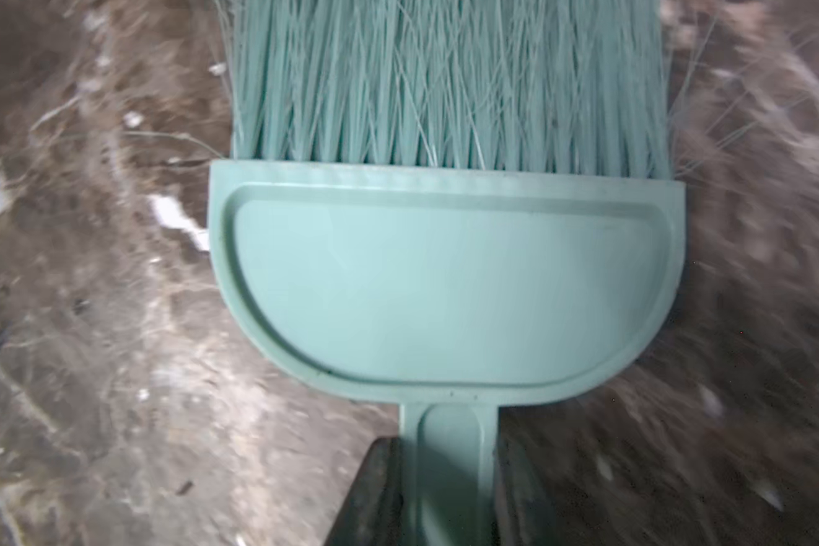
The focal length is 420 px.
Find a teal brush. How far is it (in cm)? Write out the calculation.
Location: (448, 211)
Endpoints: (212, 244), (680, 269)
Size in pixels = √((680 − 212)² + (269 − 244)²) = 469 px
Physical size ≈ 11.8 cm
Distance from the camera = focal length × physical size / size in pixels = 420 × 11.8 / 469 = 10.6 cm
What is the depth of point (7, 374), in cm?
12.9
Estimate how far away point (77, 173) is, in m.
0.144
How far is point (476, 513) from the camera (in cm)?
8.9
